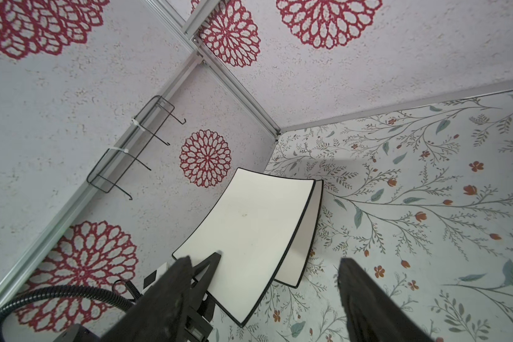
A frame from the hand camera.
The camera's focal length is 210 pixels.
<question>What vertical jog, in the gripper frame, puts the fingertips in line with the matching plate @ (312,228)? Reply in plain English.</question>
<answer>You'd move 0.24 m down.</answer>
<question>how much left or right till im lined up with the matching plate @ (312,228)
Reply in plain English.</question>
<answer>Should be 0.10 m to the right.</answer>
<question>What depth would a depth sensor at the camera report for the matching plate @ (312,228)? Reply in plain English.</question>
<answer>Looks like 0.43 m.</answer>
